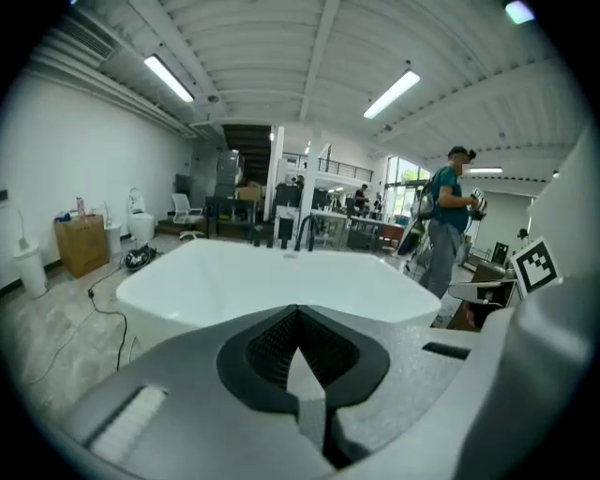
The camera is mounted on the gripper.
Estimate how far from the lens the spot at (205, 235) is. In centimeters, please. approx. 272 centimeters
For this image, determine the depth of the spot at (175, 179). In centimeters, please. approx. 307 centimeters
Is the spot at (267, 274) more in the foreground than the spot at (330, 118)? yes
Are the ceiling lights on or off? They're on.
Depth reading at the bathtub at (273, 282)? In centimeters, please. approx. 89 centimeters
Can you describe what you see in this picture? A gripper points toward a white bathtub in a large, bright room with white walls, where a person in a cap stands to the right and desks and chairs fill the background.
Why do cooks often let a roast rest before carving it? Resting helps the meat hold on to its juices when it's cut.
